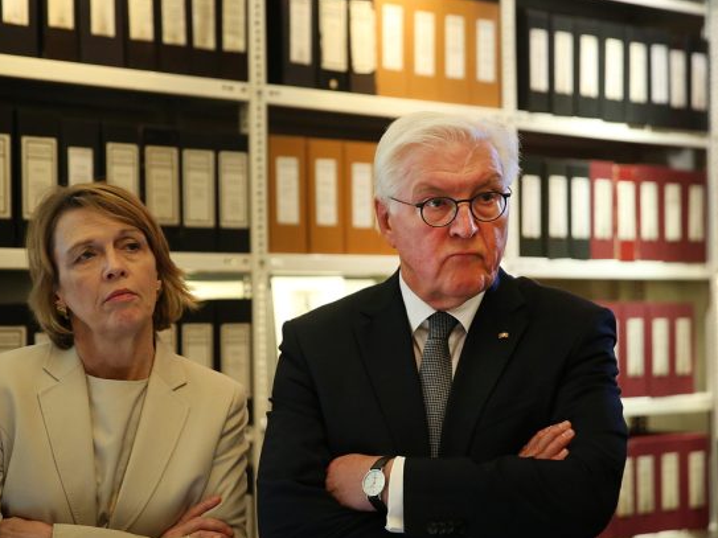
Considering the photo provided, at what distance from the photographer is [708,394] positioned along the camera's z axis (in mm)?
4269

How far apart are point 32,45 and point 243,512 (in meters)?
1.37

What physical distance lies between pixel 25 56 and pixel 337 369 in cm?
136

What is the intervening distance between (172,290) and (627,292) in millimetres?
2600

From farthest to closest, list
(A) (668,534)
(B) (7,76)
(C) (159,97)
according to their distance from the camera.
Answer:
(A) (668,534), (C) (159,97), (B) (7,76)

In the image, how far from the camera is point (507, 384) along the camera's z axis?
2.00 meters

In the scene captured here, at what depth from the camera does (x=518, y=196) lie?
3.87 m

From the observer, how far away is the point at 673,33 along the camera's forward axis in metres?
4.63

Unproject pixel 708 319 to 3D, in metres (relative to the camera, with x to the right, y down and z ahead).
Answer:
(1.23, 0.18, 4.31)

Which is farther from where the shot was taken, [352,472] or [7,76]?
[7,76]

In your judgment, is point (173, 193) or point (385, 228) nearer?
point (385, 228)

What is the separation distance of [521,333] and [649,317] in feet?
7.35

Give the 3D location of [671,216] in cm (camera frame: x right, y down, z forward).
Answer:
(108, -18, 423)

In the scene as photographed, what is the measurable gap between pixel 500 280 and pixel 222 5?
4.82 ft

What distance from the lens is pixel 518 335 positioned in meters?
2.04

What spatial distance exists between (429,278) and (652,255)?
2.28 metres

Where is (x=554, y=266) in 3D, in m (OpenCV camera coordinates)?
(0.63, -0.01, 3.90)

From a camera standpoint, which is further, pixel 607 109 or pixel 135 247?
pixel 607 109

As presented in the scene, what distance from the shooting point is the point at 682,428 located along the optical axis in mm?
4560

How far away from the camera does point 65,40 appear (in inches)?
119

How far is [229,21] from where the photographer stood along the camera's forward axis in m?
3.28

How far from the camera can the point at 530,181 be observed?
153 inches

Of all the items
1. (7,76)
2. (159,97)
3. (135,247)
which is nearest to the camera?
(135,247)
